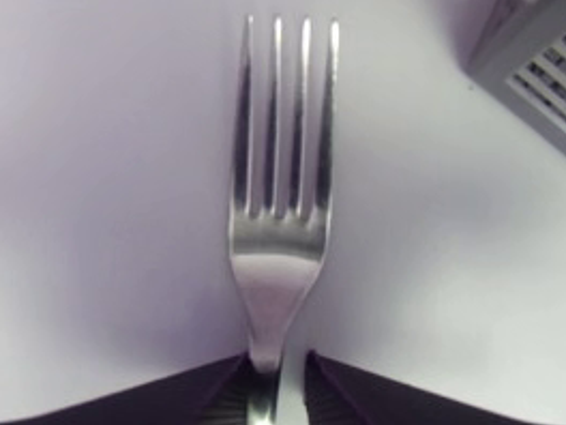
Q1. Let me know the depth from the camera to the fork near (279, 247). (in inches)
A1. Seen from the camera, the fork near (279, 247) lies at a depth of 4.5 in.

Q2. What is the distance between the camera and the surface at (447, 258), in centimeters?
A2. The surface at (447, 258) is at a depth of 11.4 cm.

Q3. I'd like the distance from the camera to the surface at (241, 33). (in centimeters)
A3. Measured from the camera, the surface at (241, 33) is 11.9 cm away.

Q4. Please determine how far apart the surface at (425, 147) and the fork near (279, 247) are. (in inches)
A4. Taking depth into account, the surface at (425, 147) and the fork near (279, 247) are 1.7 in apart.

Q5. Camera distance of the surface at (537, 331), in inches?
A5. The surface at (537, 331) sits 4.4 in from the camera.

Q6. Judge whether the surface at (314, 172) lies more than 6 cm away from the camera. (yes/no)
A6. Yes

